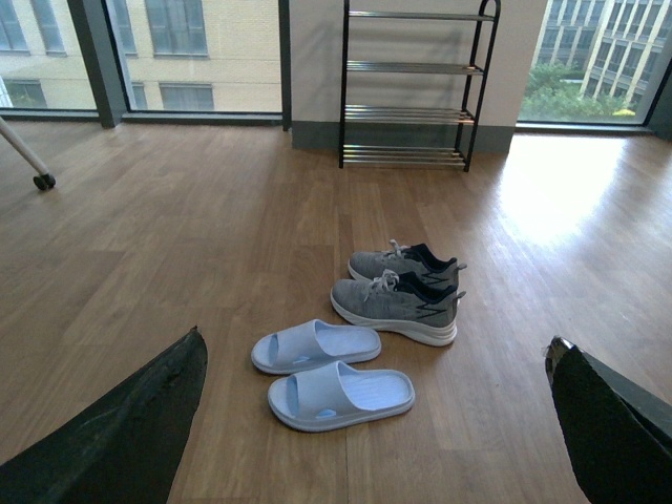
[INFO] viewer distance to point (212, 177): 1.425m.
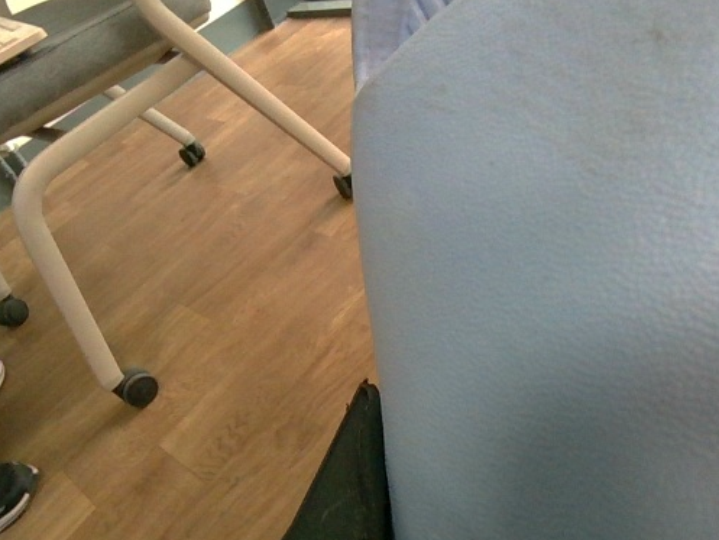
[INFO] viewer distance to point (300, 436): 0.735m.
